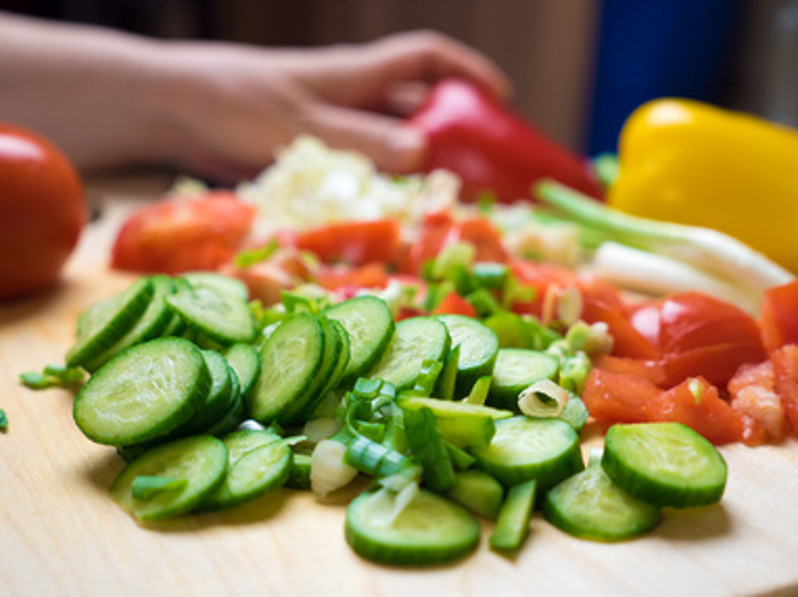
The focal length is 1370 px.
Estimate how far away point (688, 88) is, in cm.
77.3
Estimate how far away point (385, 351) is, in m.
0.40
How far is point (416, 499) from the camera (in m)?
0.36
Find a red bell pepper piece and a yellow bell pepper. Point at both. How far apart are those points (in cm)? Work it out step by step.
Red bell pepper piece: at (494, 147), depth ≈ 62.5 cm
Yellow bell pepper: at (732, 176), depth ≈ 54.1 cm
Difference across the image ≈ 9.1 cm
Depth difference = 62.5 − 54.1 = 8.4 cm
Straight-line distance = √(difference across the image² + depth difference²) = √(9.1² + 8.4²) = 12.4 cm
